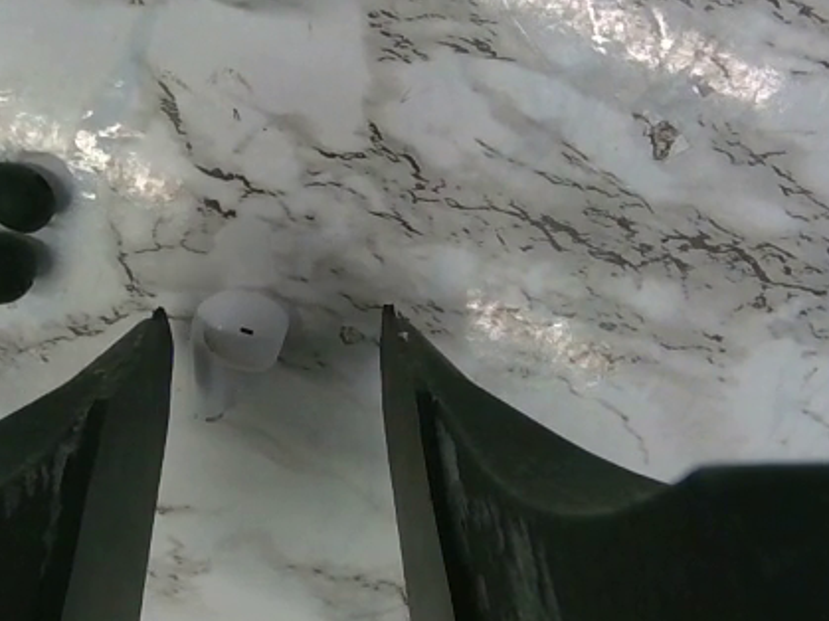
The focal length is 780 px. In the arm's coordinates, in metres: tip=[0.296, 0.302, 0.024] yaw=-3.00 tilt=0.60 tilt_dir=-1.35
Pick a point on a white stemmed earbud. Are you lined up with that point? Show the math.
White stemmed earbud: at (242, 327)
Where the gripper would land if it went straight down: (278, 318)
Offset right in the picture ≈ -0.007 m
Offset up in the picture ≈ -0.002 m
Picture right, in the arm's axes = (cos(yaw), sin(yaw)) = (cos(-3.00), sin(-3.00)) = (-0.990, -0.141)
Picture up, in the arm's axes = (-sin(yaw), cos(yaw)) = (0.141, -0.990)
Move = offset right × picture right + offset up × picture up = -0.007 × (-0.990, -0.141) + (-0.002) × (0.141, -0.990) = (0.007, 0.003) m
Goal = tip + move = (0.296, 0.302) + (0.007, 0.003) = (0.303, 0.305) m
Distance to move = √(0.007² + 0.003²) = 0.008 m
Lined up (within 0.02 m)? 0.008 < 0.02, so yes
